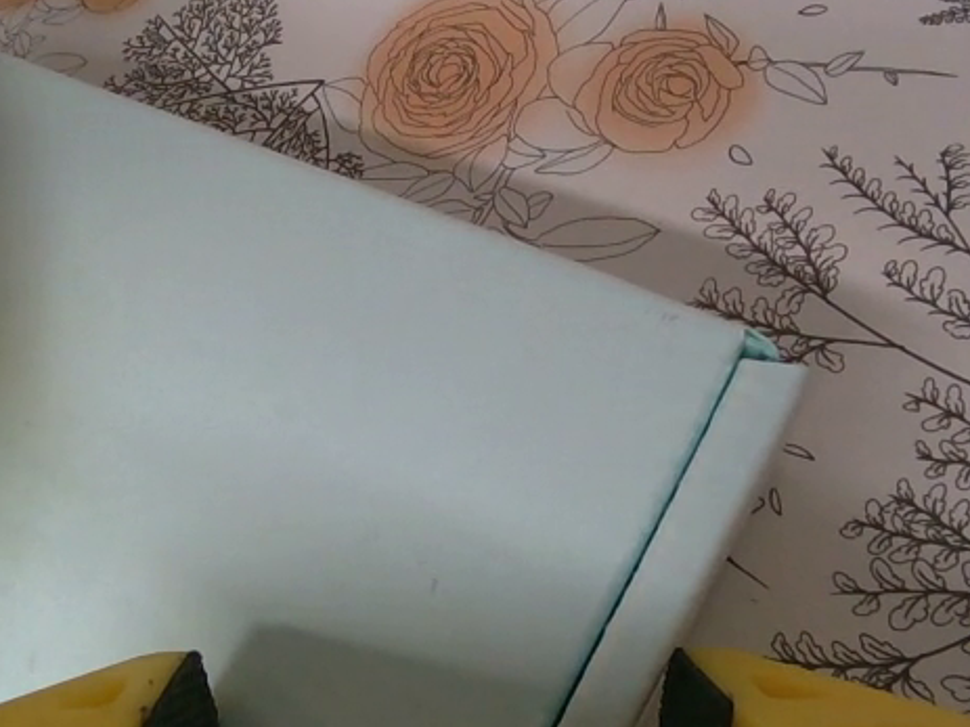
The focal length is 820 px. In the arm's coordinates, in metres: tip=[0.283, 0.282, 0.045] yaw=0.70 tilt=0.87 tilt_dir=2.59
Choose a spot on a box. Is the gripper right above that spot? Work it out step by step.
Box: at (294, 426)
Going straight down, the gripper lands at: (439, 690)
Error right in the picture ≈ -0.018 m
Error up in the picture ≈ 0.032 m
Picture right, in the arm's axes = (cos(yaw), sin(yaw)) = (cos(0.70), sin(0.70)) = (0.765, 0.644)
Picture up, in the arm's axes = (-sin(yaw), cos(yaw)) = (-0.644, 0.765)
Move = error right * picture right + error up * picture up = -0.018 * (0.765, 0.644) + 0.032 * (-0.644, 0.765) = (-0.034, 0.013) m
Goal = tip + move = (0.283, 0.282) + (-0.034, 0.013) = (0.249, 0.295) m
Length of the move = sqrt((-0.034)^2 + 0.013^2) = 0.036 m
Lined up (within 0.02 m)? 0.036 >= 0.02, so no
